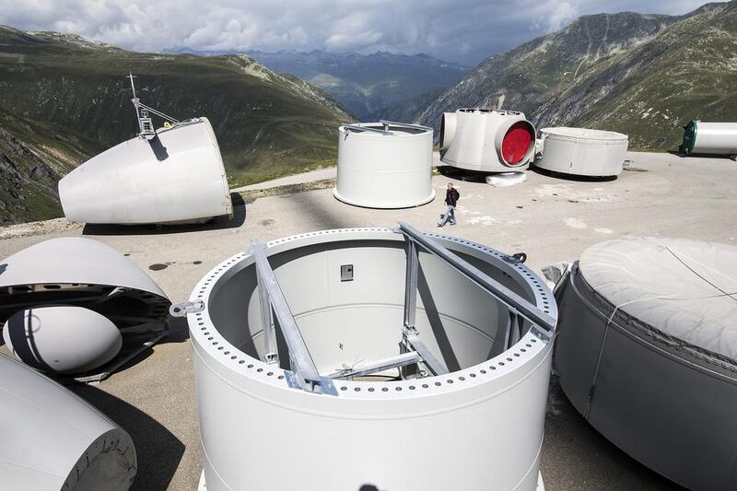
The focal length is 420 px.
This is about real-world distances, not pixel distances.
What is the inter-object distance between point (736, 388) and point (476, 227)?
1037cm

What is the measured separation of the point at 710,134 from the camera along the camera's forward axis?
25578 millimetres

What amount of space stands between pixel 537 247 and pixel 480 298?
26.6 feet

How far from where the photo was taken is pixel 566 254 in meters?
12.3

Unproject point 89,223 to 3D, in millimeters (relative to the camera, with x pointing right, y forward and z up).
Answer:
(-9004, 13562, 714)

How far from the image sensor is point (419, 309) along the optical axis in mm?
6691

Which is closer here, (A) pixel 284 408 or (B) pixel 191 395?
(A) pixel 284 408

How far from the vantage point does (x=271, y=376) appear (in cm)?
302

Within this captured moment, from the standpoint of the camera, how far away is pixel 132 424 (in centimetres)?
622

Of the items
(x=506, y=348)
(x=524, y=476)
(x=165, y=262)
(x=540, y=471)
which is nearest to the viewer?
(x=524, y=476)

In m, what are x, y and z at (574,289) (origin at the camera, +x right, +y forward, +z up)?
(3.17, 6.47, -0.68)

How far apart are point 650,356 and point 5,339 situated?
9306 mm

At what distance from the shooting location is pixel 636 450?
5531mm

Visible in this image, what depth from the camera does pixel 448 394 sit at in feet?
9.21

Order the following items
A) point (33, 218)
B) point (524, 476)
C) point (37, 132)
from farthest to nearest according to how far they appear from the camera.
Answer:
point (37, 132) > point (33, 218) > point (524, 476)

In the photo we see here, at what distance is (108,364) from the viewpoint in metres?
7.51

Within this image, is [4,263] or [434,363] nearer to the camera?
[434,363]

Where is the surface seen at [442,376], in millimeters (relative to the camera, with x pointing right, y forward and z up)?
(531, 3004, -936)

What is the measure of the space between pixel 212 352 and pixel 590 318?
16.9 ft

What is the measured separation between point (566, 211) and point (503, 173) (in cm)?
481

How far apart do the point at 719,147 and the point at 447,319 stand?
95.3 ft

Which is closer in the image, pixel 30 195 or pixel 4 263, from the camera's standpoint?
pixel 4 263

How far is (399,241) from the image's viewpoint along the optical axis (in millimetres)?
6422
